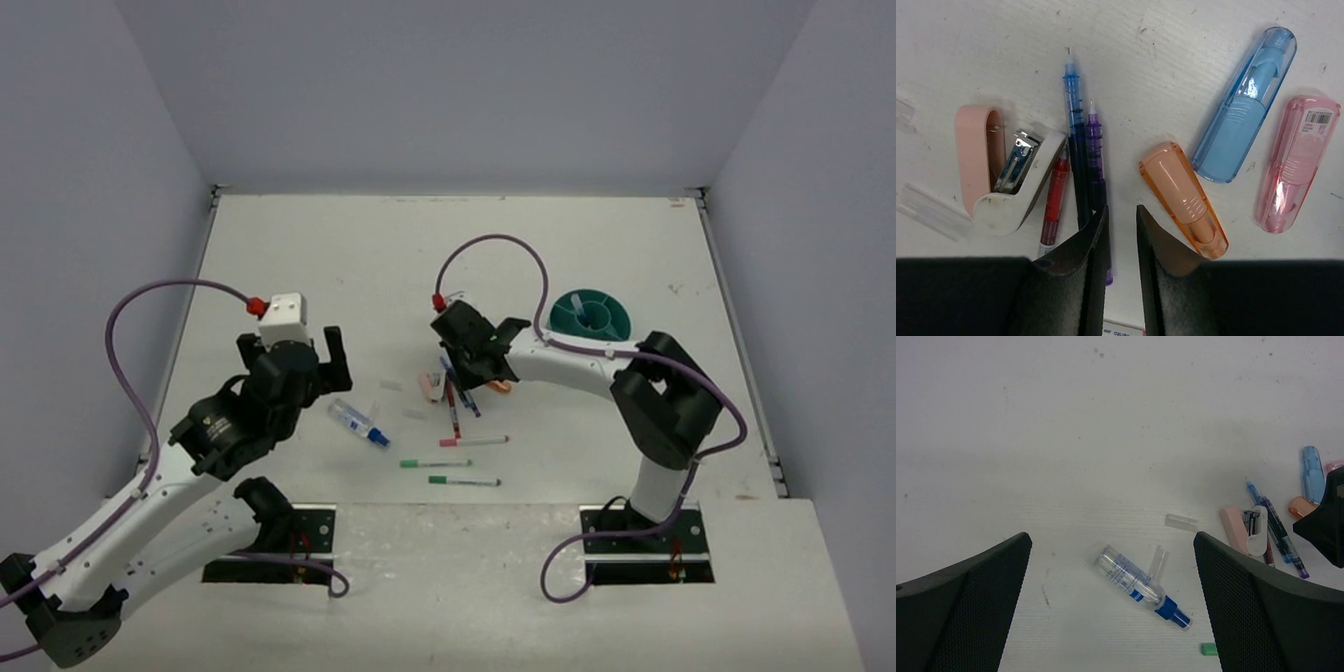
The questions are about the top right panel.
In the real world, how wide is the blue highlighter at column 1246, row 104?
2.5 cm
What distance separates the red pen at column 1055, row 196 from the orange highlighter at column 1183, row 199?
A) 14.9 cm
B) 59.3 cm
C) 7.5 cm
D) 29.8 cm
C
Can u tell how long the blue highlighter at column 1246, row 104 is
A) 8.5 cm
B) 15.7 cm
A
